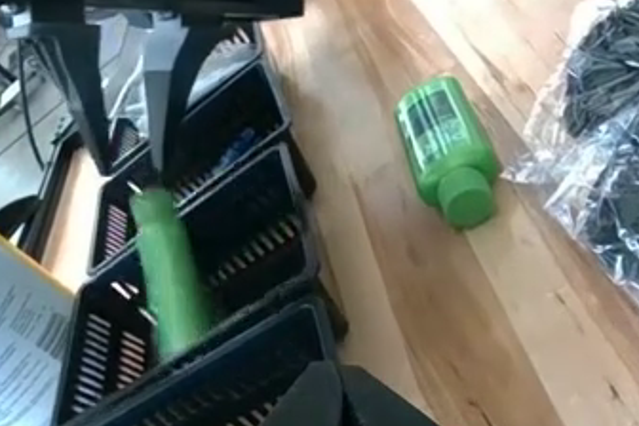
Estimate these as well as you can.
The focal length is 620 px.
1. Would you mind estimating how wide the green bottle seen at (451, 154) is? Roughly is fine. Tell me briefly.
Approximately 0.04 m.
